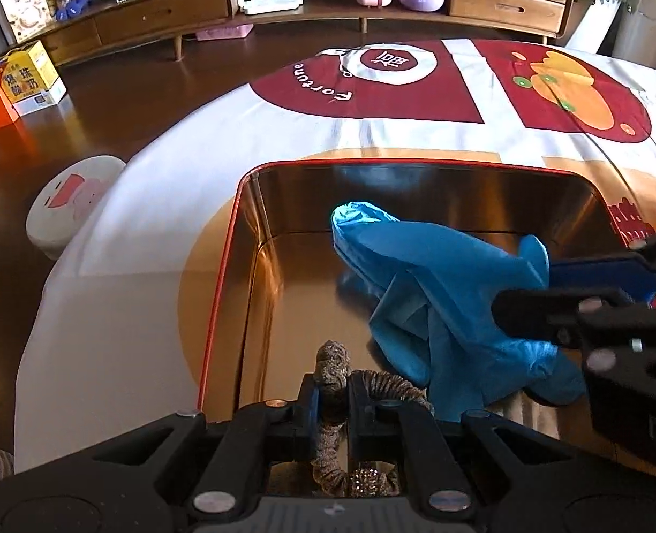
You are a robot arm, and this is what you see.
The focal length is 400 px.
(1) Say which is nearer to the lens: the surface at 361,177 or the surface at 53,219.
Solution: The surface at 361,177.
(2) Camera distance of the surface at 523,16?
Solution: 1248 millimetres.
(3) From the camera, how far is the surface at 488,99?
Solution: 333 millimetres.
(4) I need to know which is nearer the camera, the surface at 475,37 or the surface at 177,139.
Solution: The surface at 177,139.
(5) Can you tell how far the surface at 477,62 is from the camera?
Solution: 378 millimetres.
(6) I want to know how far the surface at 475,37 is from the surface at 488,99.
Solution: 1422 millimetres.
